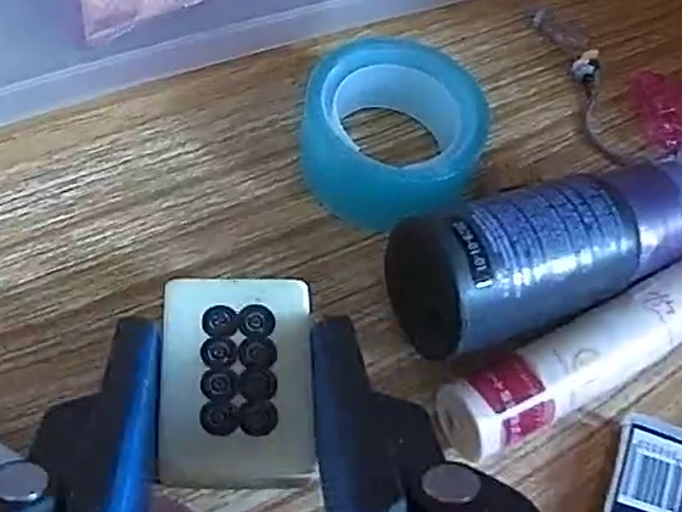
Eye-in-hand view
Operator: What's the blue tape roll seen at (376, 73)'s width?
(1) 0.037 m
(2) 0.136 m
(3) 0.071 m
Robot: (1) 0.037 m
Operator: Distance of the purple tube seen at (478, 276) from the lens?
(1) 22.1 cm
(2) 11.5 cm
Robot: (2) 11.5 cm
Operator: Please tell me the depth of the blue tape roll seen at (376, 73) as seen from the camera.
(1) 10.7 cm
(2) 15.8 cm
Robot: (2) 15.8 cm
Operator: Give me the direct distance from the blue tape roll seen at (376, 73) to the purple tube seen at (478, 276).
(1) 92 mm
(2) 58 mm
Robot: (2) 58 mm
